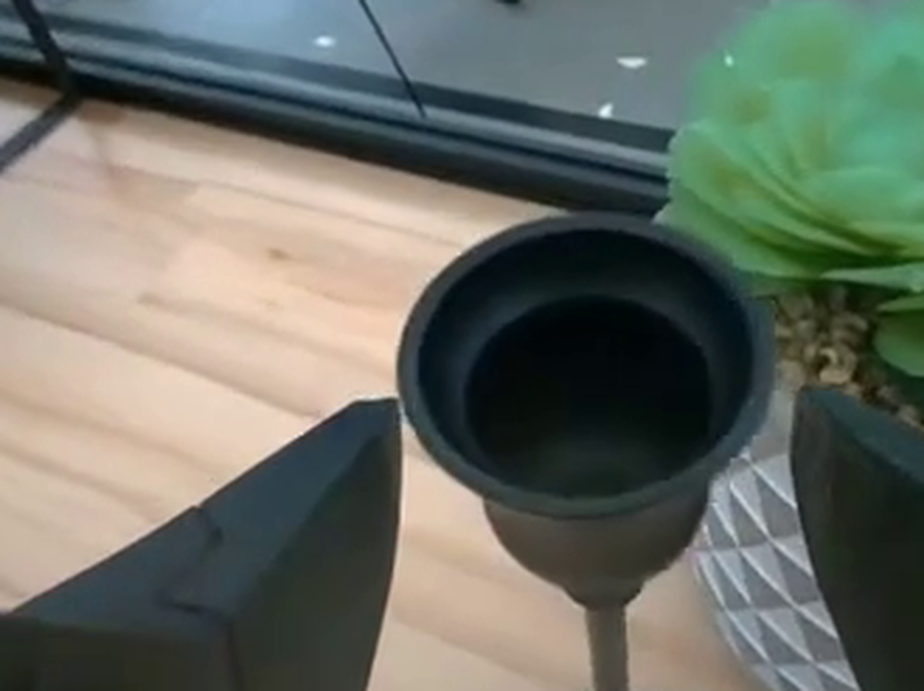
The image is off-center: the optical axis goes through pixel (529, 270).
Q: Estimate the offset from the camera to the plant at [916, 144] in cm, expressed along x right, y down, z forward.
A: (7.4, -2.4, 16.9)
